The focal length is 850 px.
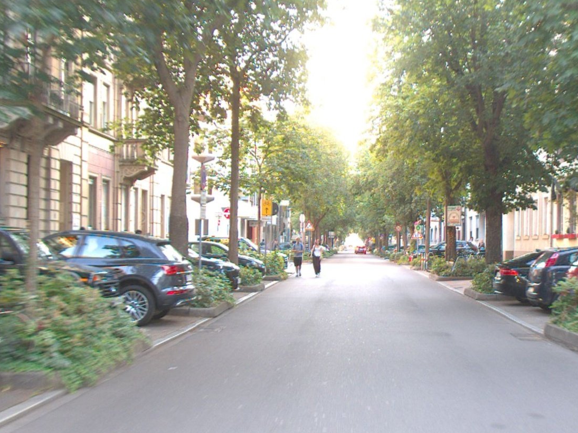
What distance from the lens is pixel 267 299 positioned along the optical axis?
25632mm

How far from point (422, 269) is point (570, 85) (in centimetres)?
3177

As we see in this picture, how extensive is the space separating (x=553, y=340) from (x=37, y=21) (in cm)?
975

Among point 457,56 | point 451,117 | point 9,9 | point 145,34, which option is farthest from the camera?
point 451,117

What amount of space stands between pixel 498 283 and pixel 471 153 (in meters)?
4.90

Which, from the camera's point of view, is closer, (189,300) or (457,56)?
(189,300)

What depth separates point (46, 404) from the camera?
29.1 feet

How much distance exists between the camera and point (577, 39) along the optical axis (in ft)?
41.4

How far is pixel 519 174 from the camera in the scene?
22259mm

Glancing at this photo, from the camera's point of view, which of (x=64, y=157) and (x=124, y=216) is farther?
(x=124, y=216)

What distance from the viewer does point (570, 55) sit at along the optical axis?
497 inches

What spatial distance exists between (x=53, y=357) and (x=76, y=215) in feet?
70.6

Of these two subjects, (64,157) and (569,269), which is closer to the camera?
(569,269)

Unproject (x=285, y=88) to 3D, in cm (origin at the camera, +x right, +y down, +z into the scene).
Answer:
(-9, -358, 2539)

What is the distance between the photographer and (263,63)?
29.3 m

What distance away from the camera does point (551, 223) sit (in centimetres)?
4188

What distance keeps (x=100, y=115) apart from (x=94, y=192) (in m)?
3.30

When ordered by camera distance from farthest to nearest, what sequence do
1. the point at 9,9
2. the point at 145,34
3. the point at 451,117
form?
the point at 451,117, the point at 145,34, the point at 9,9

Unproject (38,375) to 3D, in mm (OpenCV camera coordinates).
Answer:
(-2606, 1586, 9145)

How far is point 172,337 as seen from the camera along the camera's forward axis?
49.8 feet

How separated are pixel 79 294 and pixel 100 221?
72.9 feet

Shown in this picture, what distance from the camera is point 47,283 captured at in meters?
13.6

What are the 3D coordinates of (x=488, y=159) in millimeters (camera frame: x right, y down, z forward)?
(5862, -1611, 24713)
